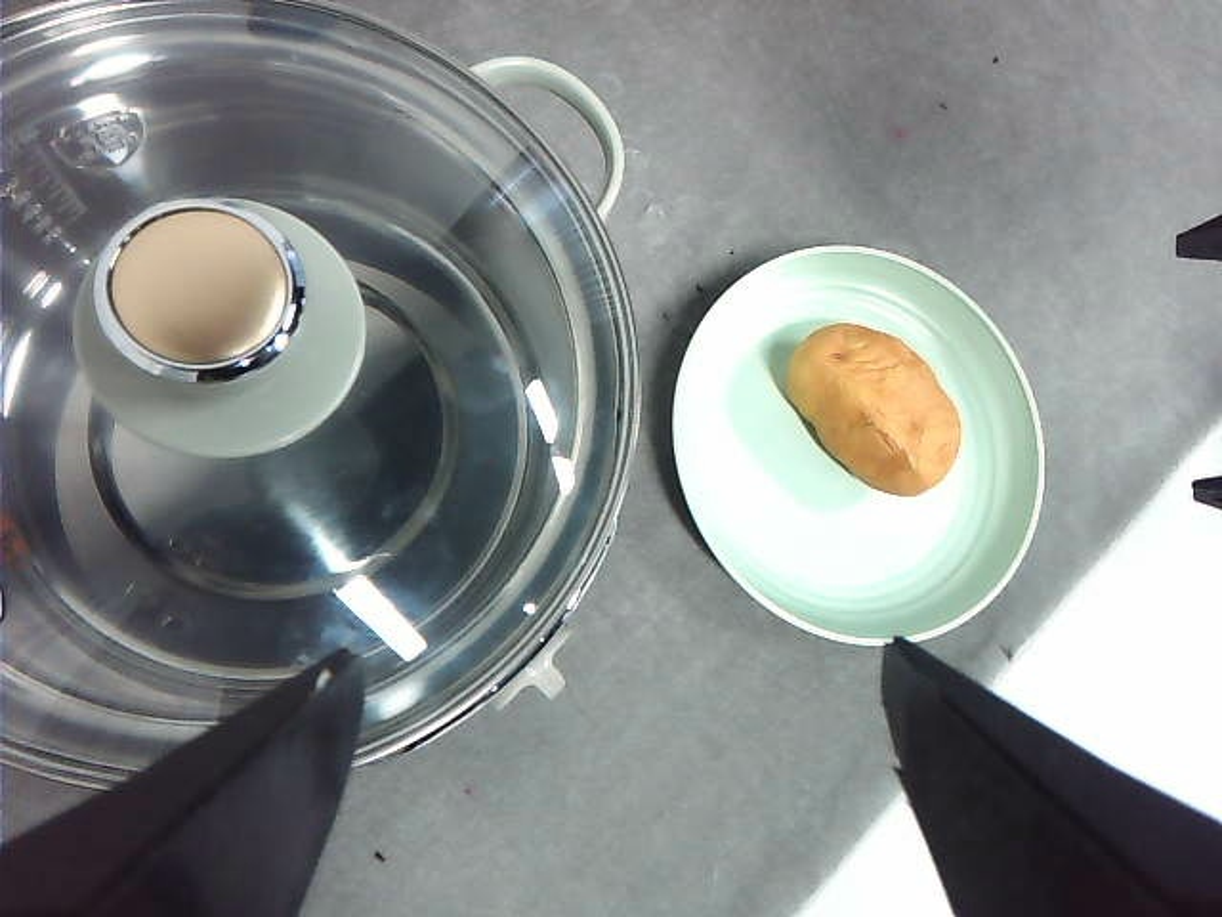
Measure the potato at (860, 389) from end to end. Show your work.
Actual span ≈ 9.5 cm
Opposite edges: (808, 337), (945, 475)
Span in pixels = √((945 - 808)² + (475 - 337)²) = 194 px
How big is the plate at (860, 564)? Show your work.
Actual span ≈ 20.2 cm
Opposite edges: (837, 247), (879, 642)
Span in pixels = √((879 - 837)² + (642 - 247)²) = 397 px
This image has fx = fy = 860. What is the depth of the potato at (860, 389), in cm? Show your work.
Distance = focal length · actual span / span in pixels = 860 · 9.5 / 194 = 42.1 cm
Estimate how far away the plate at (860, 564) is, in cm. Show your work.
Distance = focal length · actual span / span in pixels = 860 · 20.2 / 397 = 43.8 cm
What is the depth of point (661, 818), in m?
0.400
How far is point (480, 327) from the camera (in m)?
0.375
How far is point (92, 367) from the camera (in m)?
0.221
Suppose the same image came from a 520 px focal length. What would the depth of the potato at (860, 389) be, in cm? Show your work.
Distance = focal length · actual span / span in pixels = 520 · 9.5 / 194 = 25.5 cm
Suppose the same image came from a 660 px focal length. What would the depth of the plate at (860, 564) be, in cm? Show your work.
Distance = focal length · actual span / span in pixels = 660 · 20.2 / 397 = 33.6 cm
